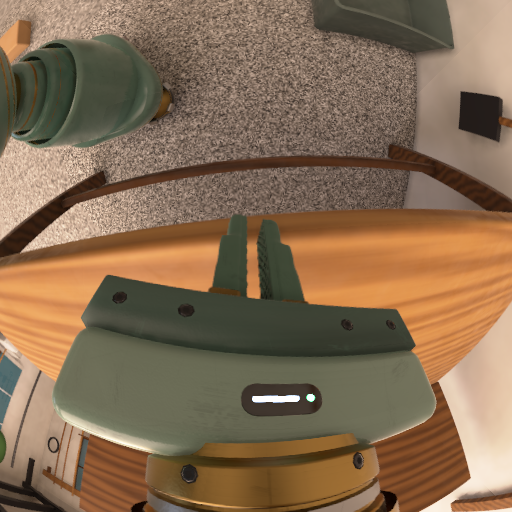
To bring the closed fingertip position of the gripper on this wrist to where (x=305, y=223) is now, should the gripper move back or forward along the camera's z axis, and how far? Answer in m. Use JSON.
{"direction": "forward", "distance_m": 0.037}

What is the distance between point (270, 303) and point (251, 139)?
0.960m

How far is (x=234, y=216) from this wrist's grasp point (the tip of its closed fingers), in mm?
18

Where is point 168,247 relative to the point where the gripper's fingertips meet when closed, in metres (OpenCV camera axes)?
(-0.074, 0.011, 0.032)

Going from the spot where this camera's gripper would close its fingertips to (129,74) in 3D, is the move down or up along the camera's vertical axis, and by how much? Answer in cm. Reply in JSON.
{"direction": "up", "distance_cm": 53.3}

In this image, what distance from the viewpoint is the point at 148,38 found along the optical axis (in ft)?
1.756

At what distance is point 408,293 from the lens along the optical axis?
0.780 feet

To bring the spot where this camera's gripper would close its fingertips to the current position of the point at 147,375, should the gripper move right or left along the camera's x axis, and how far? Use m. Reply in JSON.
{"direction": "left", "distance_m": 0.021}

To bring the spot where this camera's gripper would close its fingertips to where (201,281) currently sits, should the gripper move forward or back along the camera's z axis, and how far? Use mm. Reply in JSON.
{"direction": "forward", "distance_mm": 54}

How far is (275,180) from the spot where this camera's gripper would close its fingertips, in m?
0.908

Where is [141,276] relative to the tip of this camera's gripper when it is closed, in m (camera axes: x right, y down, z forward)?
(-0.111, 0.039, 0.048)

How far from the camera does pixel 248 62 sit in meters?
0.663

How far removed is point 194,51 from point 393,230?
3.309 feet

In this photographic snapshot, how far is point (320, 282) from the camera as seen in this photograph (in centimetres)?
21.4

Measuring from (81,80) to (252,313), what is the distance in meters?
0.618

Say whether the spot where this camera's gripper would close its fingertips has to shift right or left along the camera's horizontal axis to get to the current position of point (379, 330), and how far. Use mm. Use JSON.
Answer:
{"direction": "right", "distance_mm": 46}

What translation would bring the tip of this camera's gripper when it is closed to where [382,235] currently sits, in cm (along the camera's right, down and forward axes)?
(12.2, -0.1, 3.2)

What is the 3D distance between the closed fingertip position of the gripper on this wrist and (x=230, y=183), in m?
0.905

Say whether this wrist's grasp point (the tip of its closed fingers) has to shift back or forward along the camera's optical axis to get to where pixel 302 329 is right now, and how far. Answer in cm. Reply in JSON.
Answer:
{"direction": "back", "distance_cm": 9.0}

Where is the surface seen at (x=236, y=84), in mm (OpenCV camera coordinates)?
(-81, -712, 722)
